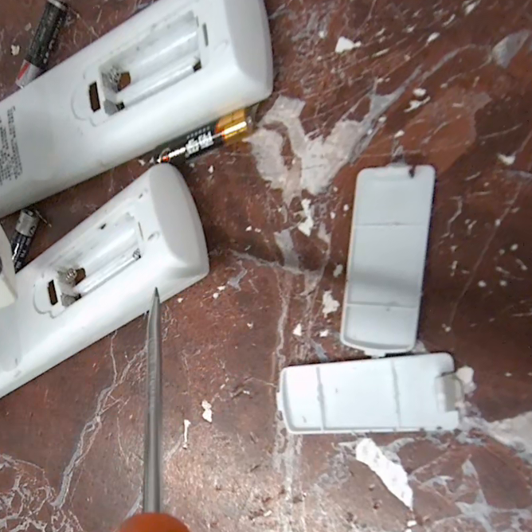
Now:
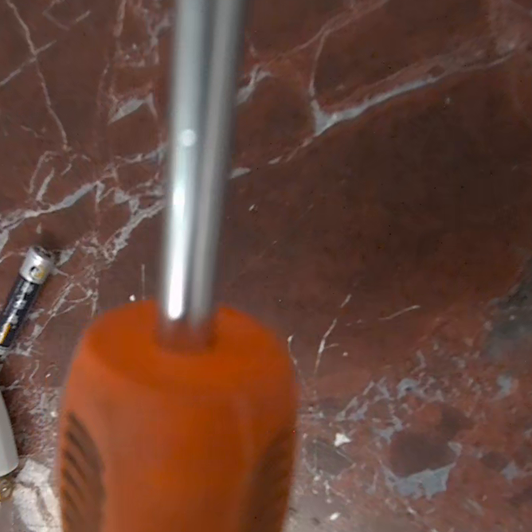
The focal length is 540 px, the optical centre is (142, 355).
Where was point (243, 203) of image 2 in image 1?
out of view
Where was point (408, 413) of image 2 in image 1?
out of view
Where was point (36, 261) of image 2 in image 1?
out of view
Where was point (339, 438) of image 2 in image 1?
out of view
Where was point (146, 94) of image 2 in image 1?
out of view
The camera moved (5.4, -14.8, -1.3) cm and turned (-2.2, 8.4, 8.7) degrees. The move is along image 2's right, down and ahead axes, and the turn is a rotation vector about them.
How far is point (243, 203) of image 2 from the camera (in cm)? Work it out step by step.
Same point in image 1: out of view, so can't triangulate
Estimated depth ≈ 17.0 cm
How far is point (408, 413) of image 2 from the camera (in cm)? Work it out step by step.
Same point in image 1: out of view, so can't triangulate
Estimated depth ≈ 16.1 cm
